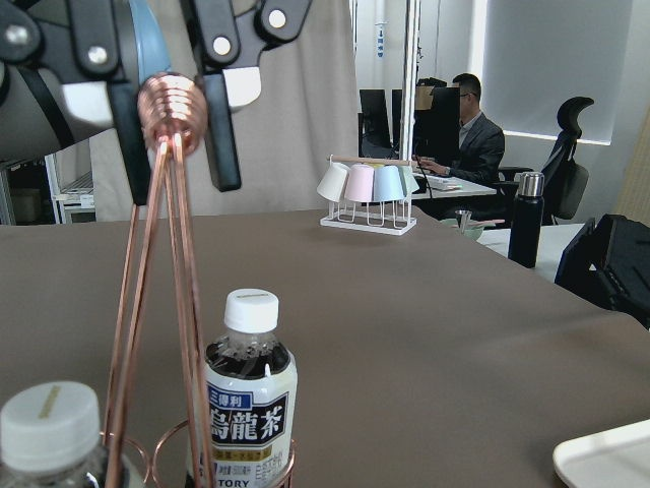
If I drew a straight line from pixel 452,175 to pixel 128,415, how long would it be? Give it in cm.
244.3 centimetres.

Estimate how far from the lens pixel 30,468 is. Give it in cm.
15.0 centimetres.

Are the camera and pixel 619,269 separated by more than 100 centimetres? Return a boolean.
False

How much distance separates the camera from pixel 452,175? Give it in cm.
268.9 centimetres.

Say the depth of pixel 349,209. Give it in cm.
135.5 centimetres.

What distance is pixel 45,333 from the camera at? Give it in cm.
68.1 centimetres.

